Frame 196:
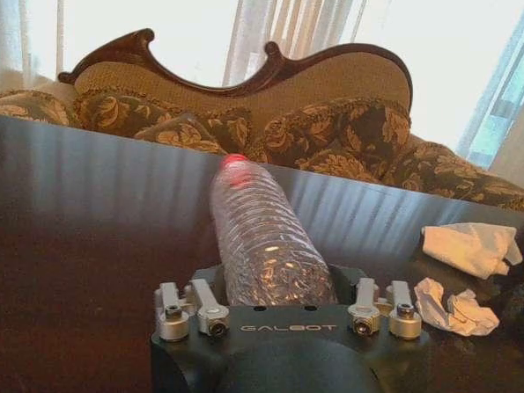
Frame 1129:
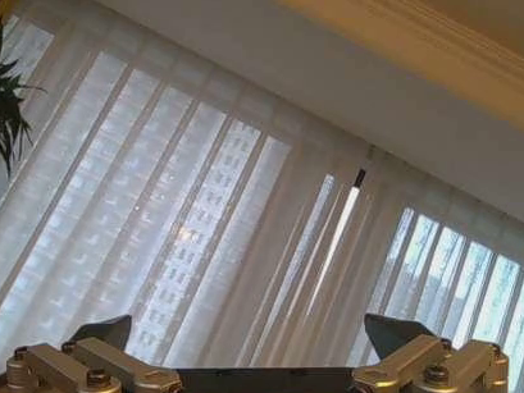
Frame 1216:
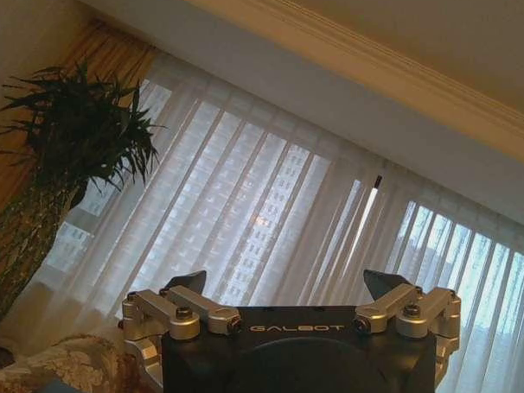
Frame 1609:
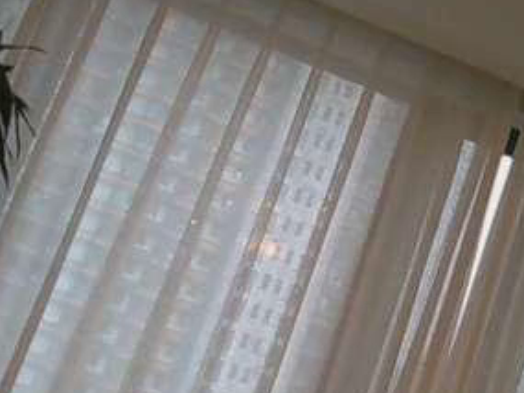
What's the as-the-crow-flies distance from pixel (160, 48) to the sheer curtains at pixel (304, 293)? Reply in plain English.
approx 3.1ft
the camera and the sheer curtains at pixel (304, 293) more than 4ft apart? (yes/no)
yes
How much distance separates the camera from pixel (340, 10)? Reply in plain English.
7.7ft or so.
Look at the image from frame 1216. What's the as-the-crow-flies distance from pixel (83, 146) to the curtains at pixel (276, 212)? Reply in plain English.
It comes to 4.3ft.
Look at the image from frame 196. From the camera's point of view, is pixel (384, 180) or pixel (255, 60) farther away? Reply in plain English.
Pixel (255, 60) is more distant.
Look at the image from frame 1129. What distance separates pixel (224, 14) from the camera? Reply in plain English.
Maybe 6.4ft.
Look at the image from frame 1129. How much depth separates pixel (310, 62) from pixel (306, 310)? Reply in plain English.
Estimated 1.5ft.
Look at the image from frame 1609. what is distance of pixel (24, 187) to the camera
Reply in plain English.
Estimated at 7.8ft.
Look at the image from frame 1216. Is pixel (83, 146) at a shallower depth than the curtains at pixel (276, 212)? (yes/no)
yes
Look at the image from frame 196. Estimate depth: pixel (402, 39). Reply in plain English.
Somewhere near 7.2ft.
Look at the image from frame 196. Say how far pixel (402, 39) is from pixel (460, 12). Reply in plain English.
Roughly 1.3ft.
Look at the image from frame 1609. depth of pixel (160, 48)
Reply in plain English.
8.3ft or so.
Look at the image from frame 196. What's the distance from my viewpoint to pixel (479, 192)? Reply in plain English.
Pixel (479, 192) sits about 3.8ft away.
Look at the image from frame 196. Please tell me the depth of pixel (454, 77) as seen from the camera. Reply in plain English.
Depth: 7.7ft.
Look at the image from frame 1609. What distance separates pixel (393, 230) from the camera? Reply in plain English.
That's 8.1ft.
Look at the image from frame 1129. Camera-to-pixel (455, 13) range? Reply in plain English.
I'd say 5.9ft.
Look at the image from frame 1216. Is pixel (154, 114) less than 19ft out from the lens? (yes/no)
yes
